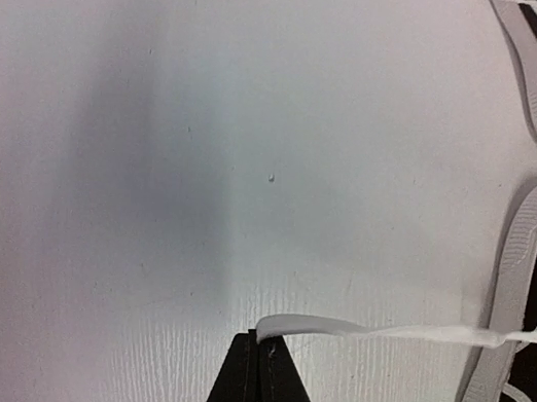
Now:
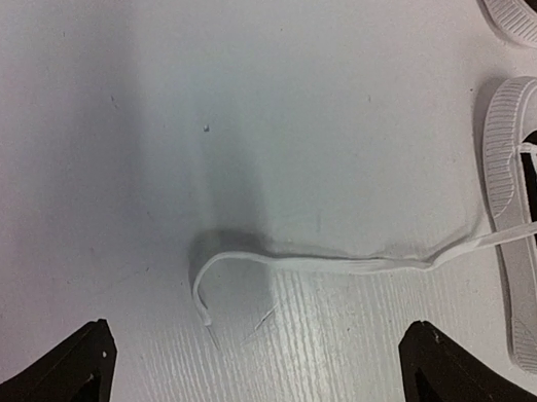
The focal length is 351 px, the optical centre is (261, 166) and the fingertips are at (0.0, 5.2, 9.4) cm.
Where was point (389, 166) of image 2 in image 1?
[417, 243]
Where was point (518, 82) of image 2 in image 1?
out of view
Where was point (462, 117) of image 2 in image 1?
[488, 209]
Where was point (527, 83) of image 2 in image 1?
out of view
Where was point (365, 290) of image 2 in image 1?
[374, 347]
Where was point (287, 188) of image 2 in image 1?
[330, 249]
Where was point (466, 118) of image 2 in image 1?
[492, 210]
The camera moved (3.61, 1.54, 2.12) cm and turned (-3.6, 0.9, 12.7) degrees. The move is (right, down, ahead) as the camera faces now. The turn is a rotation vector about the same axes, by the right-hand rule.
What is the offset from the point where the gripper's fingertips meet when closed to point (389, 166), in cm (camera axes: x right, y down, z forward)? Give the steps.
In image 1: (417, 243)
Lens distortion: too large to triangulate
Estimated depth ≈ 21.9 cm
Right of the camera ≈ 8.4 cm
Down from the camera ≈ 0.0 cm
From the fingertips = (right, down, depth) - fingertips = (8.4, 0.0, 21.9) - (0.0, 5.2, 9.4) = (8.4, -5.2, 12.5) cm
Is that point where the fingertips would close? no
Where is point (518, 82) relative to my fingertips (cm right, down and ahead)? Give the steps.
In image 1: out of view, so can't triangulate
Estimated depth ≈ 21.2 cm
Right of the camera ≈ 19.6 cm
Down from the camera ≈ -6.4 cm
From the fingertips = (right, down, depth) - fingertips = (19.6, -6.4, 21.2) - (0.0, 5.2, 9.4) = (19.6, -11.6, 11.8) cm
Is that point where the fingertips would close? no
